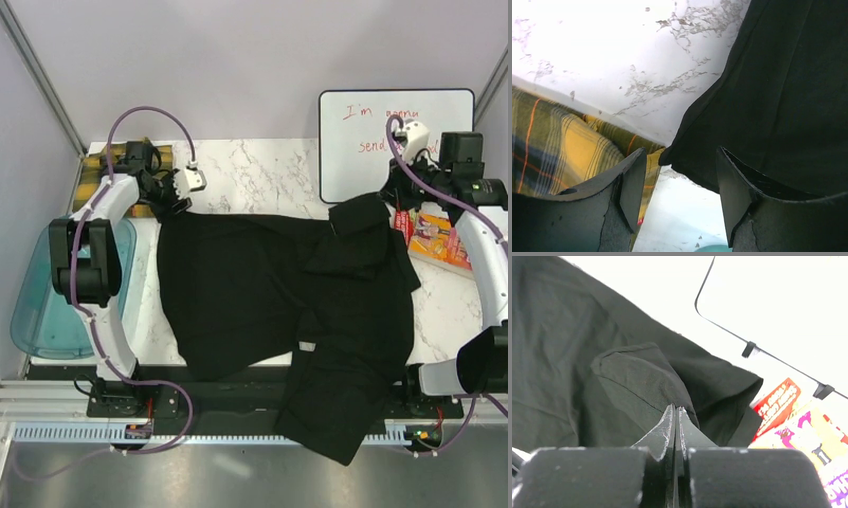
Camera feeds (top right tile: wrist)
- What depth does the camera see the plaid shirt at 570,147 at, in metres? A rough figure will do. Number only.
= 0.21
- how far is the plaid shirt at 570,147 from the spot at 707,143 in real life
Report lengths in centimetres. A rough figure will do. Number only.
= 14
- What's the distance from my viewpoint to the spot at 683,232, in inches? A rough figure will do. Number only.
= 10
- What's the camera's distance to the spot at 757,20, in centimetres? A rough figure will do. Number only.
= 16
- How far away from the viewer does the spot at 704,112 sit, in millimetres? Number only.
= 199
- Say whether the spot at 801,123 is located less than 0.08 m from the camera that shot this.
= No
